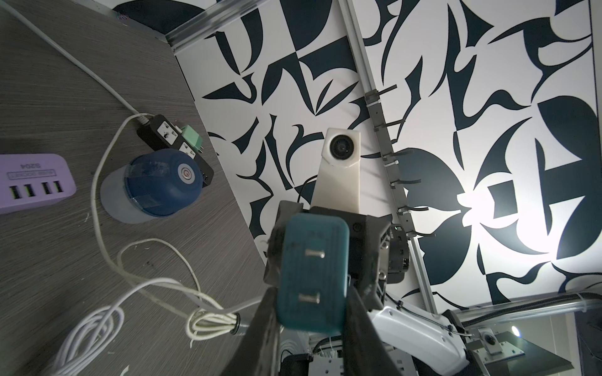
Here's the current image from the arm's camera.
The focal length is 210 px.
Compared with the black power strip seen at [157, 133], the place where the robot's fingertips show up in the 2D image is lower.
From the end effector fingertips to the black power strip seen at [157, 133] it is 41.8 cm.
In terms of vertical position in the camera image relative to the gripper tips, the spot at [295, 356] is further down.
